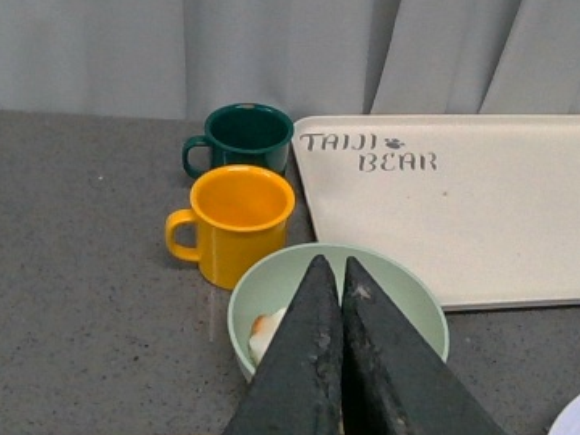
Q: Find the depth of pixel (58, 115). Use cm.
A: ~68 cm.
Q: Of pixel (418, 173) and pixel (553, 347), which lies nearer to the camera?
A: Pixel (553, 347).
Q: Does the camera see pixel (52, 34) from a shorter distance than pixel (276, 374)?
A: No.
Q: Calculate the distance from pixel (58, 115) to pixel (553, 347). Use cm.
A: ~53 cm.
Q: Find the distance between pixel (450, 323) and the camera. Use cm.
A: ~49 cm.
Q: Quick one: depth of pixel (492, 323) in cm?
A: ~49 cm.
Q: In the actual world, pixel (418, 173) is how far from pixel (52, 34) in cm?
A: ~39 cm.
